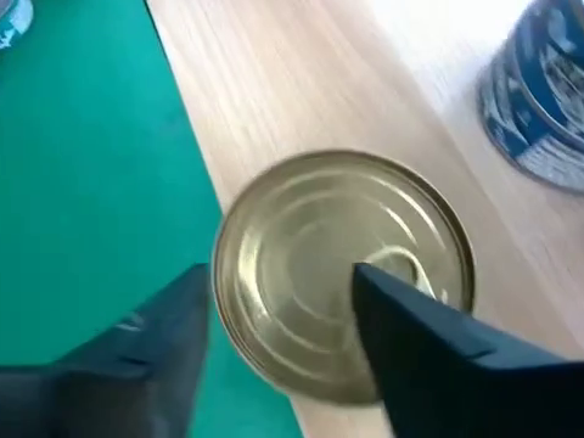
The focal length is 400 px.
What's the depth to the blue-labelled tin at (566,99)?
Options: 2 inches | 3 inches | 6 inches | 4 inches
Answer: 6 inches
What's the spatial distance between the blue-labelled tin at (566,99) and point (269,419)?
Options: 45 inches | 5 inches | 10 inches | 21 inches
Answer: 10 inches
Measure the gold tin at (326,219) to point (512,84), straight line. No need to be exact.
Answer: 4 inches.
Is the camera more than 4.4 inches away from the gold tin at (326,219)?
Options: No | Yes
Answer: Yes
